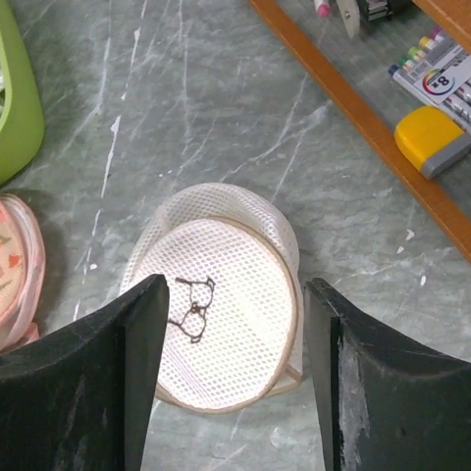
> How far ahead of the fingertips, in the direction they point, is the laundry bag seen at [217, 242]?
14cm.
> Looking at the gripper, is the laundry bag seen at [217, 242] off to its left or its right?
Left.
